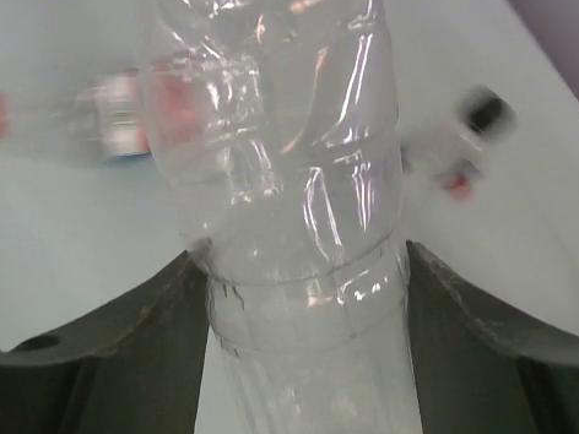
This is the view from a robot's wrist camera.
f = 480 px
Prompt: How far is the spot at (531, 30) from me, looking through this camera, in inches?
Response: Roughly 30.3 in

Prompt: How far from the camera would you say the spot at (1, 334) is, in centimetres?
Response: Roughly 30.3 cm

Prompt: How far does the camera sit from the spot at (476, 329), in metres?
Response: Roughly 0.082 m

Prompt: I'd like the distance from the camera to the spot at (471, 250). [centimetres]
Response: Roughly 46.7 cm

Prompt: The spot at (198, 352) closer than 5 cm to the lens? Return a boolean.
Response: False

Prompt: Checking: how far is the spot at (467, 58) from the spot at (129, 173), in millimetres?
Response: Roughly 466 mm

